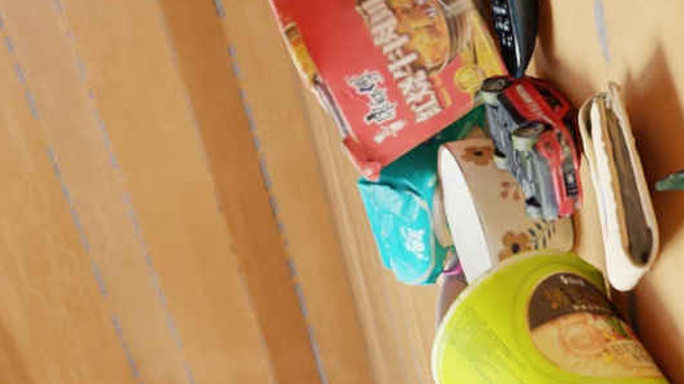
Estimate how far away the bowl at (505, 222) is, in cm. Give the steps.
Endpoints: (475, 136), (513, 257)
Physical size ≈ 7.8 cm
Size in the image = √((513 − 475)² + (257 − 136)²) = 127 px
Focal length ≈ 1200 px
Depth = focal length × physical size / size in the image = 1200 × 7.8 / 127 = 73.7 cm
